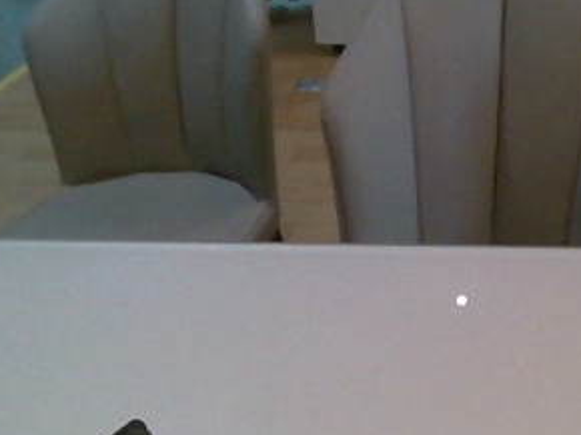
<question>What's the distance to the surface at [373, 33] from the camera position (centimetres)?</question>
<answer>102.5 centimeters.</answer>
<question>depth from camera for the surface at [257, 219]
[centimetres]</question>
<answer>145.3 centimeters.</answer>
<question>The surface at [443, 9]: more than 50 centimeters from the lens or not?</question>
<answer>Yes.</answer>
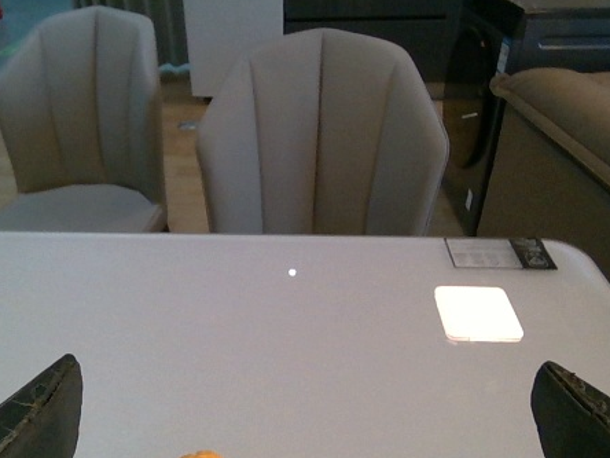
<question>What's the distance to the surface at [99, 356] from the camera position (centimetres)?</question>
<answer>59.1 centimeters.</answer>
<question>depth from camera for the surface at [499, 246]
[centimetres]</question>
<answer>81.6 centimeters.</answer>
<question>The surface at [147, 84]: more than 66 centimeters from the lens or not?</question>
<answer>Yes.</answer>
